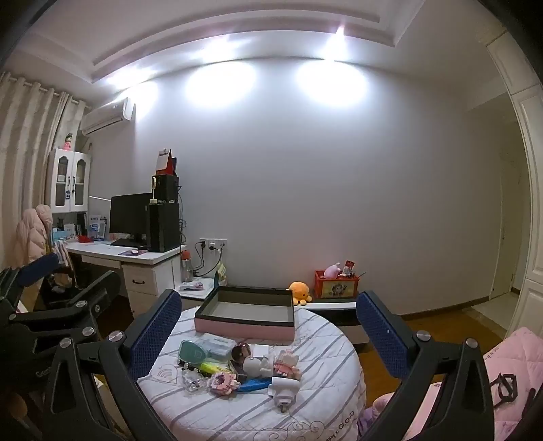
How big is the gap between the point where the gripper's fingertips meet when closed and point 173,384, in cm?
37.3

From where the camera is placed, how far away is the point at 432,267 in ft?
5.235

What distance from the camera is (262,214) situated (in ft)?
5.447

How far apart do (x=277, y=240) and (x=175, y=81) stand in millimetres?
1928

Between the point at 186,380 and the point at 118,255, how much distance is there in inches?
50.01

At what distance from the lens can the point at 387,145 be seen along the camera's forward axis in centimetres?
153.0

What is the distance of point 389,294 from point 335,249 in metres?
0.734

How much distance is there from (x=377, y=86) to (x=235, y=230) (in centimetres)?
197.3

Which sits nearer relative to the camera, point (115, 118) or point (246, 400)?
point (246, 400)

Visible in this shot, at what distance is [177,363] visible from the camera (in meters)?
0.374

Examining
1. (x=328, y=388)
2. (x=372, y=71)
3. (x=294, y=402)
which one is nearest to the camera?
(x=294, y=402)

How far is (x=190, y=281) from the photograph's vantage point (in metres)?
1.620

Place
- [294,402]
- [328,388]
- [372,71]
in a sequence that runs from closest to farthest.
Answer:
[294,402], [328,388], [372,71]

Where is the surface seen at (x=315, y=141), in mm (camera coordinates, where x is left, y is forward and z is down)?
(-394, 1577, -743)

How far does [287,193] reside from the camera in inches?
64.25

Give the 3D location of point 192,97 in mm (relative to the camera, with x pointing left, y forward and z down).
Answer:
(710, 1603, -1283)

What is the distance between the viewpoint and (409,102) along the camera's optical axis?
1.453m

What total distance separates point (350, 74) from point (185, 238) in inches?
86.85

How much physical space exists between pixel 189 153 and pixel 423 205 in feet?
7.194

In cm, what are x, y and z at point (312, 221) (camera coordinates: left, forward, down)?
(-36.0, 164.1, -8.9)

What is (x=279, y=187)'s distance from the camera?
1.632m

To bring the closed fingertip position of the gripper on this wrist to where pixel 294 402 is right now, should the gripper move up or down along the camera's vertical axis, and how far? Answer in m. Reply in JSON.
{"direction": "down", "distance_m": 0.275}

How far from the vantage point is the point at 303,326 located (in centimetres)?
57.8

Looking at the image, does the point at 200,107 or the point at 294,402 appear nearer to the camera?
the point at 294,402

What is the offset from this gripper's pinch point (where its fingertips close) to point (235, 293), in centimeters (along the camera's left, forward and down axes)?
(11.7, 61.3, 18.9)

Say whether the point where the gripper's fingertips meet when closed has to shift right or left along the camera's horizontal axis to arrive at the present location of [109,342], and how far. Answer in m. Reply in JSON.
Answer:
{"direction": "left", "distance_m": 0.071}
